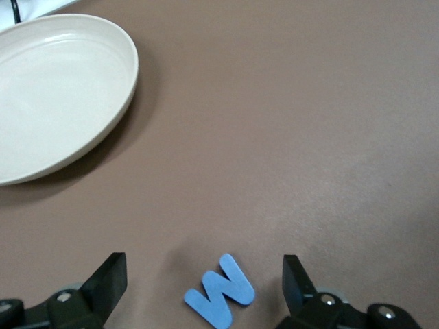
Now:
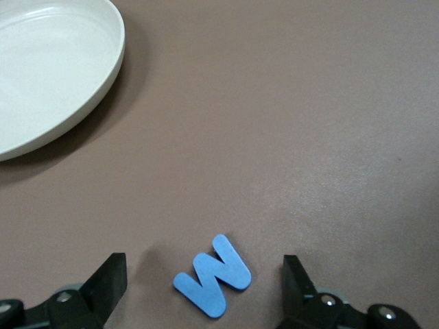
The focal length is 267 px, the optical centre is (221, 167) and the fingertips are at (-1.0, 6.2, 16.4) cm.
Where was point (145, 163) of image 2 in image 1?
[156, 184]
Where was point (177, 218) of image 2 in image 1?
[187, 238]
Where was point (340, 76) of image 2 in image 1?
[337, 105]
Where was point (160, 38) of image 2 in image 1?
[170, 64]
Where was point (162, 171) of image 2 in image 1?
[173, 192]
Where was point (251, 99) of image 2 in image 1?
[254, 126]
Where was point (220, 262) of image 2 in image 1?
[226, 280]
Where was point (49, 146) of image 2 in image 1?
[66, 167]
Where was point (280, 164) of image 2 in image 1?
[281, 188]
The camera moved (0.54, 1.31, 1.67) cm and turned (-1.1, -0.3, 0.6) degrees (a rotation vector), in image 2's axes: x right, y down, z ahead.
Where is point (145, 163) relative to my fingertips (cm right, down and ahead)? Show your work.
Match in image 1: (156, 184)
Lens distortion: small
Without the rotation = (156, 184) rotated by (1.1, 0.3, -0.6) degrees = (158, 180)
Parallax in y = 180 - 163 = 17 px
Pixels from centre = 180 - 167 = 13 px
Depth = (focal length × move down - pixels from centre × move ahead) / parallax = (267 × 1.31 - 13 × 1.67) / 17 = (349.77 - 21.71) / 17 = 328.06 / 17 = 19.3 cm
Right of the camera = (x - centre x) × depth / focal length = (145 - 221) × 19.3 / 267 = -5.5 cm
Down from the camera = (y - centre y) × depth / focal length = (163 - 167) × 19.3 / 267 = -0.3 cm
From the fingertips = (right, down, depth) - fingertips = (-5.5, -0.3, 19.3) - (-1.0, 6.2, 16.4) = (-4.5, -6.5, 2.9) cm
Between the fingers? no
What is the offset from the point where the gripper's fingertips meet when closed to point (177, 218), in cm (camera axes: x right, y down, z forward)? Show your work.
Match in image 1: (187, 238)
Lens distortion: small
Without the rotation = (187, 238) rotated by (1.1, 0.3, -0.6) degrees = (189, 233)
Parallax in y = 233 - 218 = 15 px
Pixels from centre = 233 - 167 = 66 px
Depth = (focal length × move down - pixels from centre × move ahead) / parallax = (267 × 1.31 - 66 × 1.67) / 15 = (349.77 - 110.22) / 15 = 239.55 / 15 = 16.0 cm
Right of the camera = (x - centre x) × depth / focal length = (177 - 221) × 16.0 / 267 = -2.6 cm
Down from the camera = (y - centre y) × depth / focal length = (218 - 167) × 16.0 / 267 = 3.1 cm
From the fingertips = (right, down, depth) - fingertips = (-2.6, 3.1, 16.0) - (-1.0, 6.2, 16.4) = (-1.6, -3.1, -0.4) cm
Between the fingers? no
